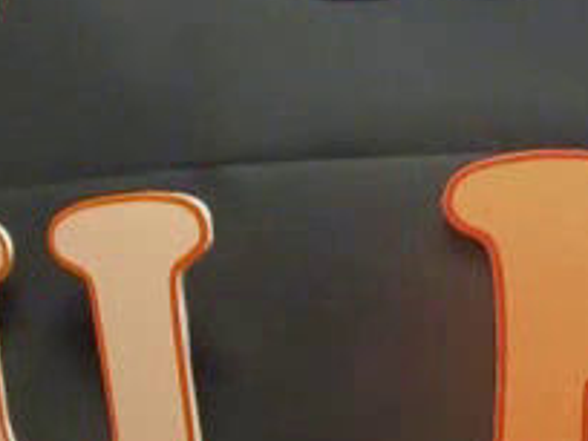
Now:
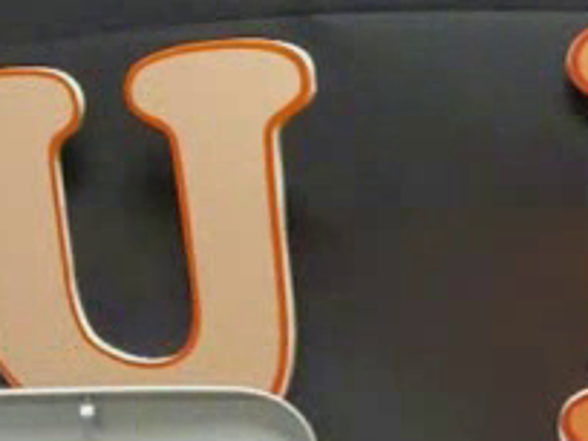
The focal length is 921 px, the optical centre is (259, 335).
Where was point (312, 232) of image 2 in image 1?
[215, 367]
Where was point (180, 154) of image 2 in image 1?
[96, 298]
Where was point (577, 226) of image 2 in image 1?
[457, 352]
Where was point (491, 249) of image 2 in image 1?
[378, 375]
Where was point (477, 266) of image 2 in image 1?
[365, 391]
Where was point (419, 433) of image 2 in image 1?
out of view
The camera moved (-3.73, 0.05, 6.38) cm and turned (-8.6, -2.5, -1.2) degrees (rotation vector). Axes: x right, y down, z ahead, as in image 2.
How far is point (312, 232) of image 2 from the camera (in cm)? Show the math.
Same point in image 1: (215, 367)
Lens distortion: too large to triangulate
Depth by eye: about 62.6 cm
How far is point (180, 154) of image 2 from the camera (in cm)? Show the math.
Same point in image 1: (96, 298)
Lens distortion: too large to triangulate
Depth by eye: about 62.1 cm
